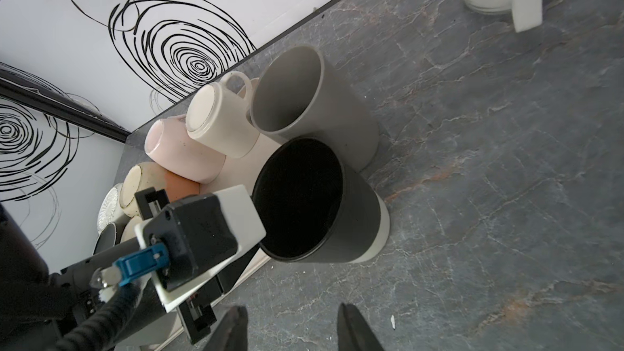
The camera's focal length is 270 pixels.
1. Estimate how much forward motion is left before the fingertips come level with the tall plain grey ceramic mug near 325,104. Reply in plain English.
The remaining forward travel before the fingers are even with the tall plain grey ceramic mug near 325,104 is 14.3 centimetres.
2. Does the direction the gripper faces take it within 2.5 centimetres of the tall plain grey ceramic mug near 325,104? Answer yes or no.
No
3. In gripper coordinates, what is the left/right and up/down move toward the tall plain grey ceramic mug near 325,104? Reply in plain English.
Aligning the claw with the tall plain grey ceramic mug near 325,104 in the end effector's frame takes 2.9 centimetres right and 3.1 centimetres up.
